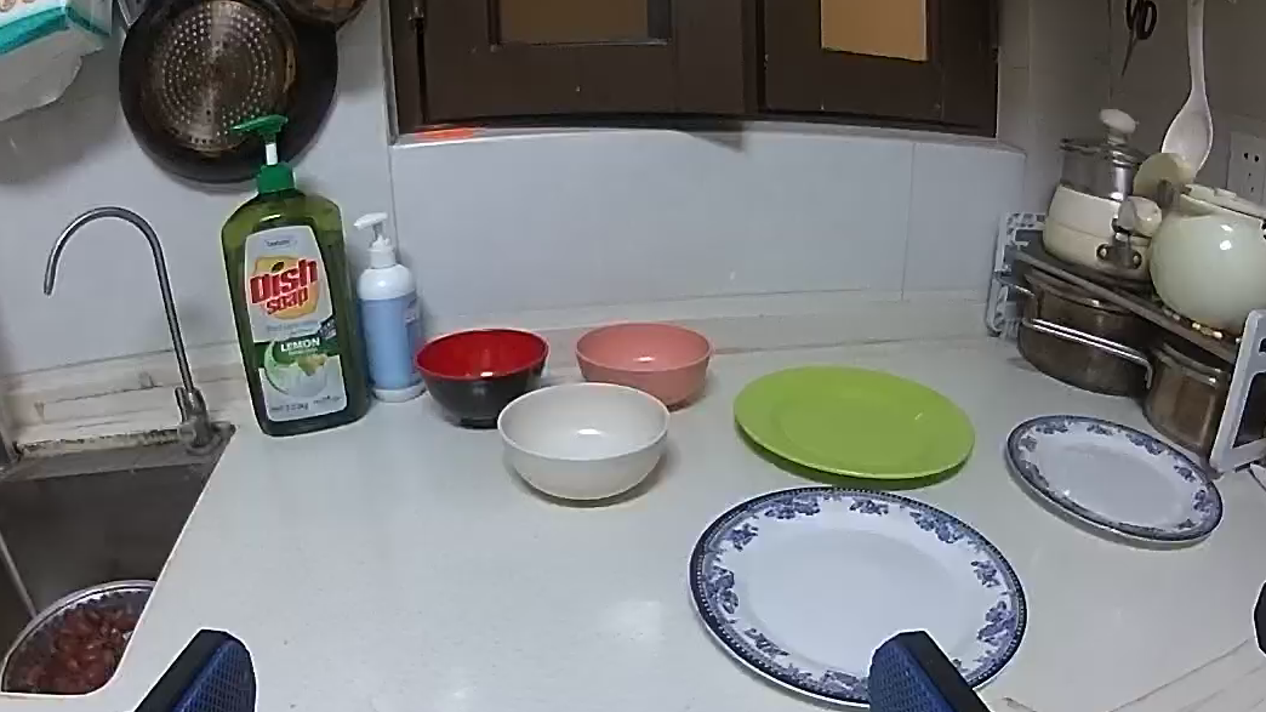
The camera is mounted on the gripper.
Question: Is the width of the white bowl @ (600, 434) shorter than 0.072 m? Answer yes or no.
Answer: No.

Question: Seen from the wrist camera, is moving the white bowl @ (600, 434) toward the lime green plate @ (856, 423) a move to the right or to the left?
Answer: Right.

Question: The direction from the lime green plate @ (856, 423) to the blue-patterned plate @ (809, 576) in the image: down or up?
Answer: Down.

